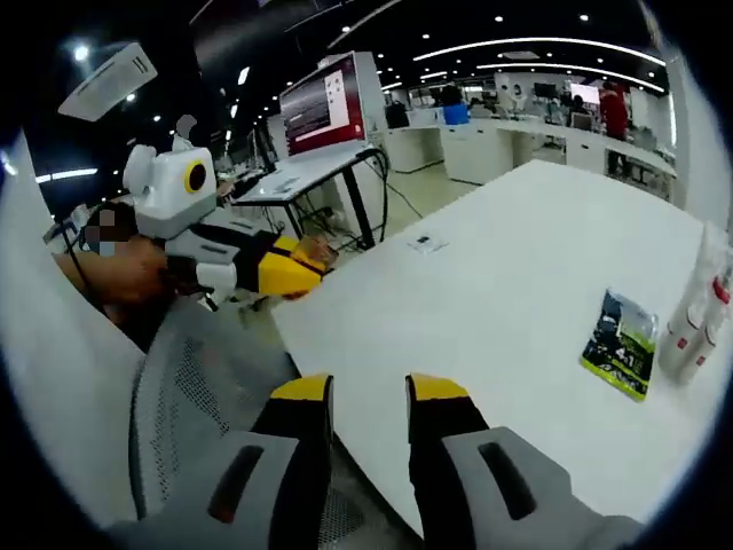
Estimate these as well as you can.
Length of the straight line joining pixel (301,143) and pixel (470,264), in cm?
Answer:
57.0
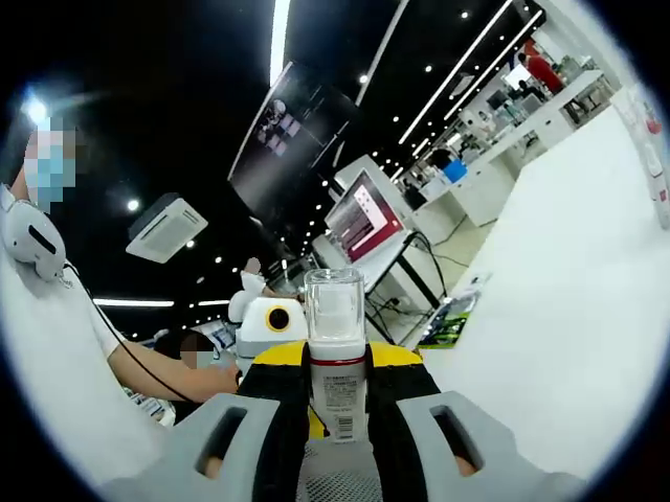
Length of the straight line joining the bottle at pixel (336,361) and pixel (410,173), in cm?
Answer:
578.8
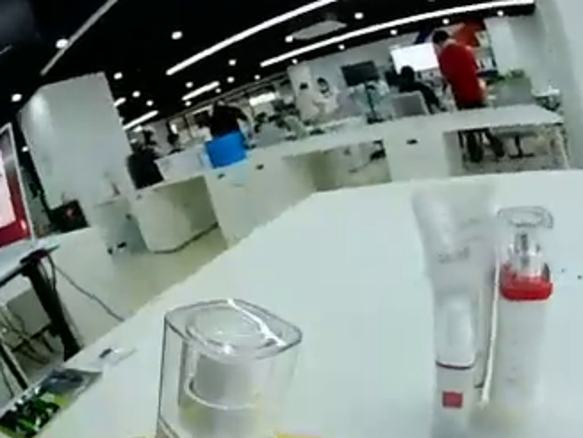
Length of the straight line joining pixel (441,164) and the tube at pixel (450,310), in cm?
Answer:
218.1
